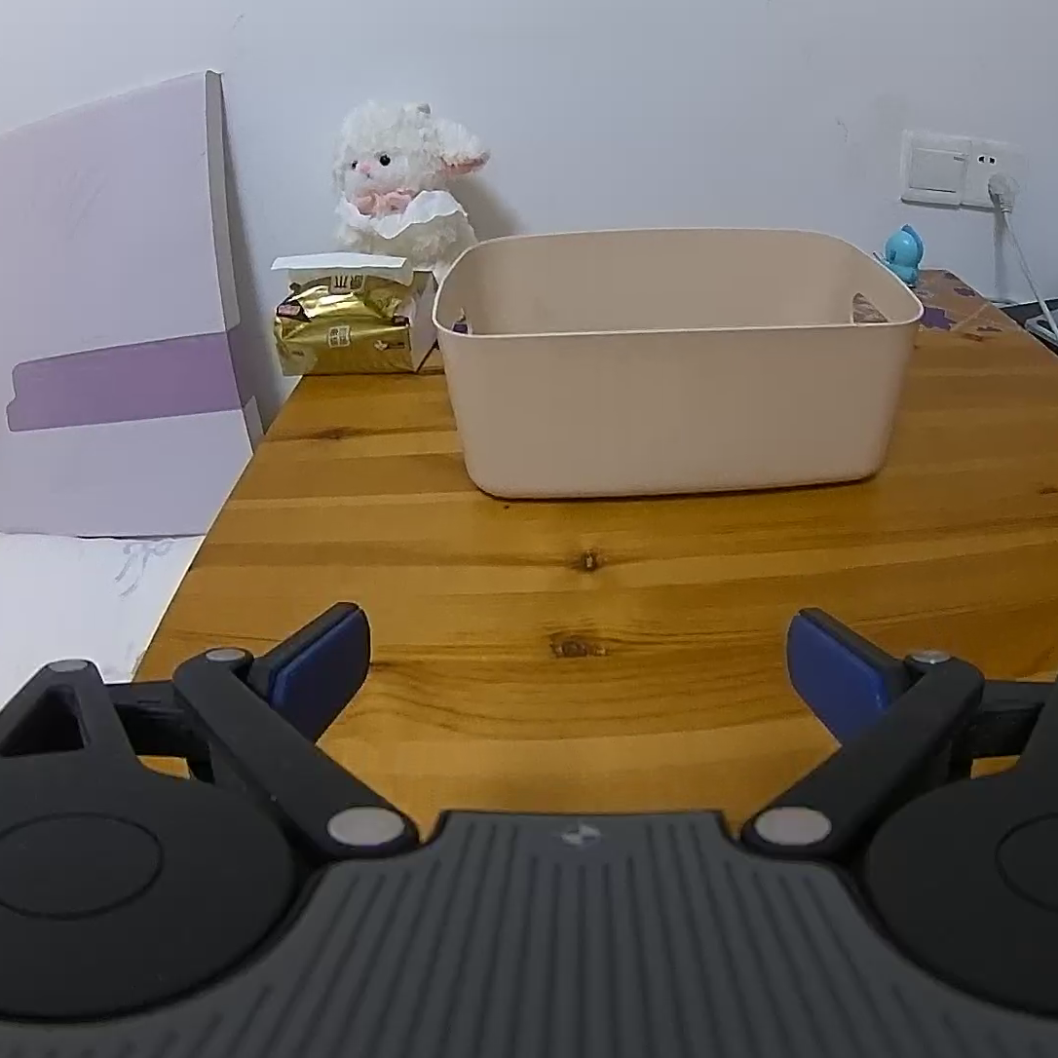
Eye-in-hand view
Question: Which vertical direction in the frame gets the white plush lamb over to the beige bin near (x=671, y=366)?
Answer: down

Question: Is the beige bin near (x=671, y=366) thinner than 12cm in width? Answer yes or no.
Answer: no

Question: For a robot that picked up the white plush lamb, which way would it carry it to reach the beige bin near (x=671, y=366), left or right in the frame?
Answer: right

